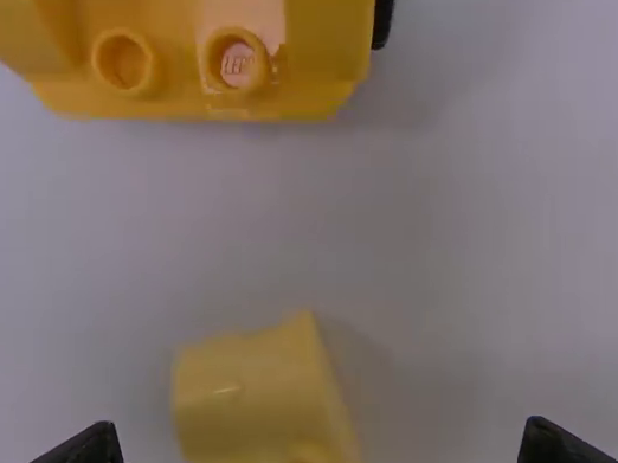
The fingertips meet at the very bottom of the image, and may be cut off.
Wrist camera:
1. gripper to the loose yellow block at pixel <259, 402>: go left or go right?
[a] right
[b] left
b
